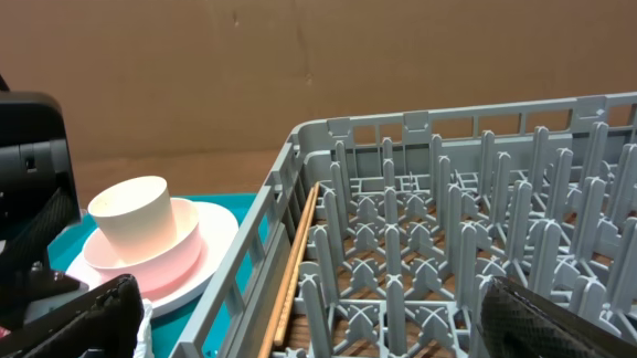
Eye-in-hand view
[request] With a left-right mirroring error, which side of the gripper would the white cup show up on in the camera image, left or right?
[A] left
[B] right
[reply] B
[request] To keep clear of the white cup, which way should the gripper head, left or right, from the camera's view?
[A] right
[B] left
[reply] A
